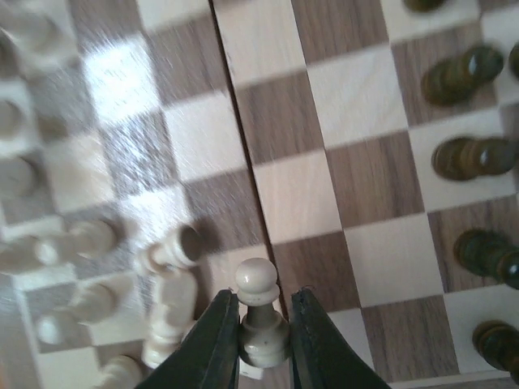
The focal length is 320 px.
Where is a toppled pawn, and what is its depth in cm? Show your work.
Position in the image: (455, 79)
Edge pixels: (423, 94), (504, 58)
Size in pixels = √((504 - 423)² + (94 - 58)²) = 89 px
Actual size ≈ 2.6 cm
Distance from the camera = focal length × actual size / size in pixels = 320 × 2.6 / 89 = 9.3 cm
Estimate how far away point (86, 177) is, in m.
0.135
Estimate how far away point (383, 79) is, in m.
0.112
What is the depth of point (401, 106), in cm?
11.2
